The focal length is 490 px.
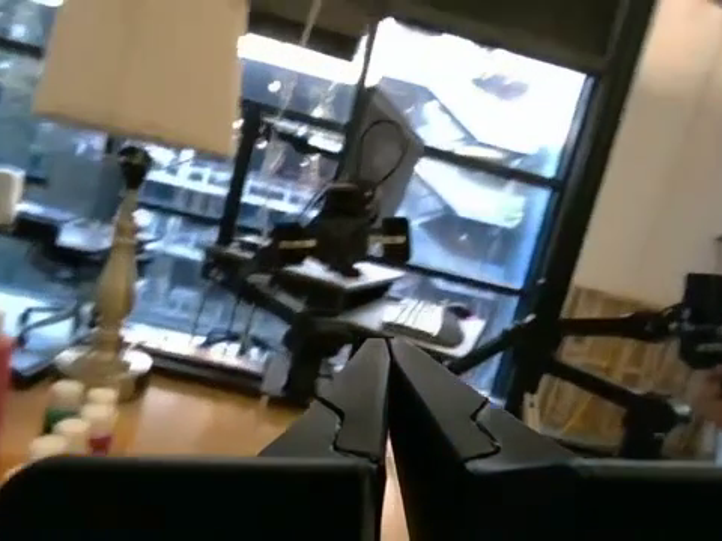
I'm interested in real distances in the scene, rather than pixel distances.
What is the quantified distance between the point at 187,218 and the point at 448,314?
8.128 feet

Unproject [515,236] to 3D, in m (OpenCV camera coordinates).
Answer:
(1.196, -0.263, 3.862)

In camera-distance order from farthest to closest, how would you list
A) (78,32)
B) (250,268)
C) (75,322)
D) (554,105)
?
(554,105)
(75,322)
(250,268)
(78,32)

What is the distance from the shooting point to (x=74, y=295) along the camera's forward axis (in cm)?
310.5

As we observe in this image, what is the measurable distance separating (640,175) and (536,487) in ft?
12.63

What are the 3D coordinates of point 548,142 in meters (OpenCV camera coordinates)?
(1.408, -0.971, 3.747)

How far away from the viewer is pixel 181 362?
2.661ft

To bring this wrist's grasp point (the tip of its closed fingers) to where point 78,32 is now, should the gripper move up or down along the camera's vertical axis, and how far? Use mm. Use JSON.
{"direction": "up", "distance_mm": 294}

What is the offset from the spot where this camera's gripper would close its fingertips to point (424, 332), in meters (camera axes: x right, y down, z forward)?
(0.149, 0.133, 1.091)

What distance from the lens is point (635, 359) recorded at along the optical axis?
142.07 inches

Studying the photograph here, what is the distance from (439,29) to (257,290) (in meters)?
3.09

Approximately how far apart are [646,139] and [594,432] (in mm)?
2102

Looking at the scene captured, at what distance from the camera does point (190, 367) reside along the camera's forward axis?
0.81 metres

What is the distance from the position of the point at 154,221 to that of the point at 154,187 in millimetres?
244

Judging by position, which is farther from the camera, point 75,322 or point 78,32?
point 75,322

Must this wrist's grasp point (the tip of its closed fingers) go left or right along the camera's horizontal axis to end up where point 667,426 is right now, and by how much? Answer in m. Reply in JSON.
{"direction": "right", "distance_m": 0.507}

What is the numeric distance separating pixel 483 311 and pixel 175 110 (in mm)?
3594

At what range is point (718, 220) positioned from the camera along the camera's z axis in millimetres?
3378

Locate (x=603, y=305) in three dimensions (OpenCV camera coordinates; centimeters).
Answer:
(172.5, 25.3, 353.9)

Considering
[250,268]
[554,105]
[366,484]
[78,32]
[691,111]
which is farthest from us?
[554,105]

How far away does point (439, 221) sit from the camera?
12.449 feet

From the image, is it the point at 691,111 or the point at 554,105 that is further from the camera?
the point at 554,105

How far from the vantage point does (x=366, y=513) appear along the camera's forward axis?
36 mm

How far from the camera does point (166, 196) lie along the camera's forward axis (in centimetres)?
339.3

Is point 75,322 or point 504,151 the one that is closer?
point 75,322

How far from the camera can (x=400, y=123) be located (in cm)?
141.9

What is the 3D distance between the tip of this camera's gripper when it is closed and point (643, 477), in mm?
76
